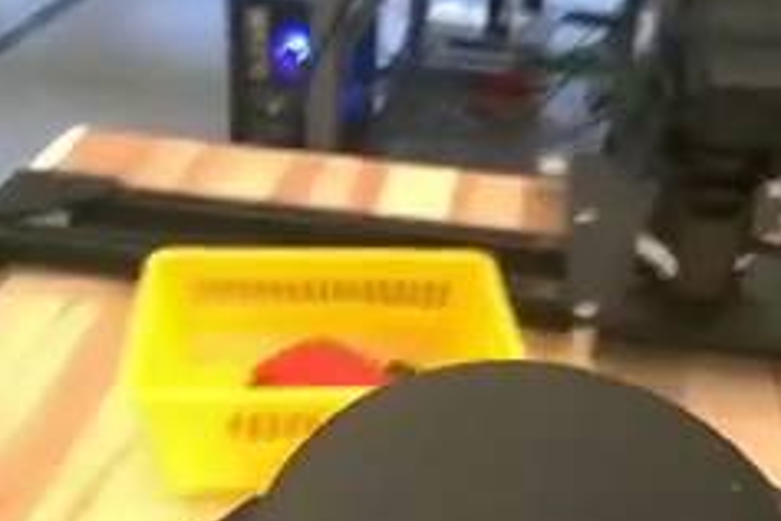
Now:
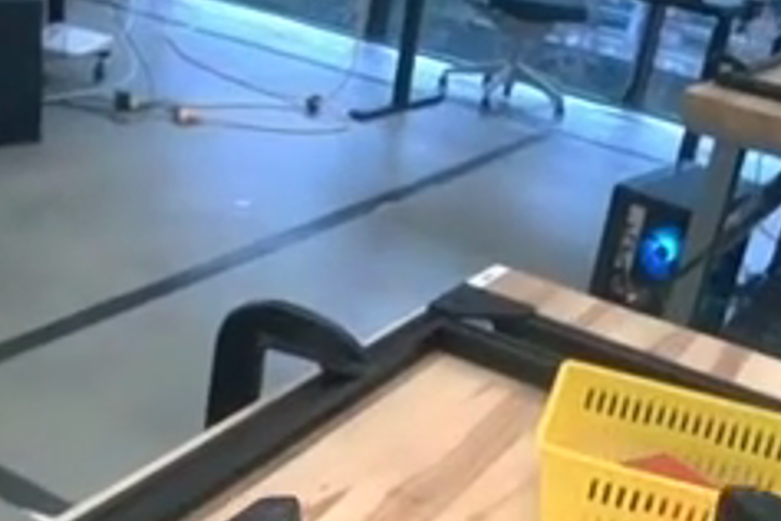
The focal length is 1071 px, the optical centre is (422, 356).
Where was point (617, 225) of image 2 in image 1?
[242, 34]
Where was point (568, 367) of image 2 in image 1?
[160, 261]
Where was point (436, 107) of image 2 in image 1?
out of view
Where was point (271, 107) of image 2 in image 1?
out of view
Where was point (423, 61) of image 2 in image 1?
out of view
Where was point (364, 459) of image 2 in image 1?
out of view
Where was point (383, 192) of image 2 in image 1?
out of view
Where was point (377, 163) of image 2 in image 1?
out of view
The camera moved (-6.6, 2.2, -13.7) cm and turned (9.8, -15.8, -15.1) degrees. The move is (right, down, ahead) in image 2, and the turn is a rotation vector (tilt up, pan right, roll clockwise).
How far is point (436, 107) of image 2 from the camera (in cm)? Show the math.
Same point in image 1: out of view, so can't triangulate
Depth by eye ≈ 497.4 cm
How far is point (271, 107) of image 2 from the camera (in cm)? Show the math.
Same point in image 1: out of view, so can't triangulate
Depth by eye ≈ 454.9 cm
